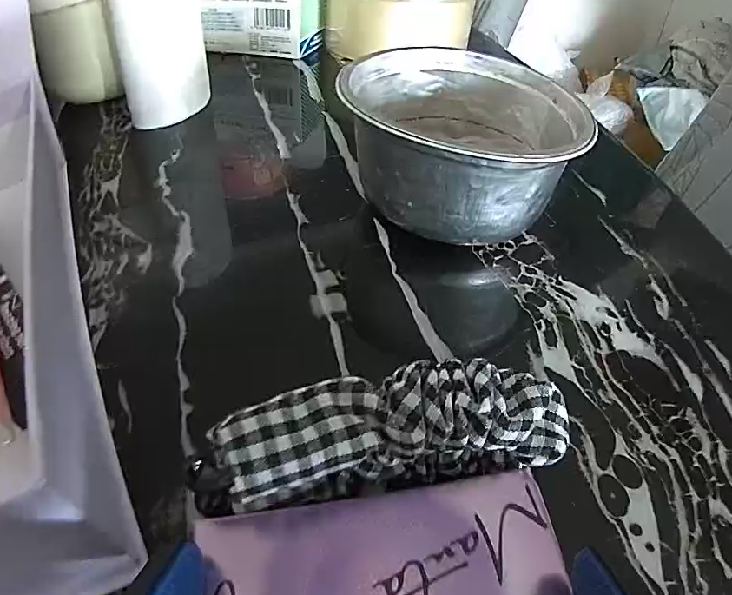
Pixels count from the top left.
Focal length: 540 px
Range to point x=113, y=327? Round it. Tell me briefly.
Estimated at 18 cm.

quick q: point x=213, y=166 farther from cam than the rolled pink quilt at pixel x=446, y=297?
There isn't a rolled pink quilt in this view.

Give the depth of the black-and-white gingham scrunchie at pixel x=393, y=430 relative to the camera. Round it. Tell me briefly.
Close to 12 cm.

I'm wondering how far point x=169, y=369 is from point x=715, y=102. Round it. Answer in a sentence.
I get 46 cm.

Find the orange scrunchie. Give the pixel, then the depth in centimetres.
I can't see the orange scrunchie here.

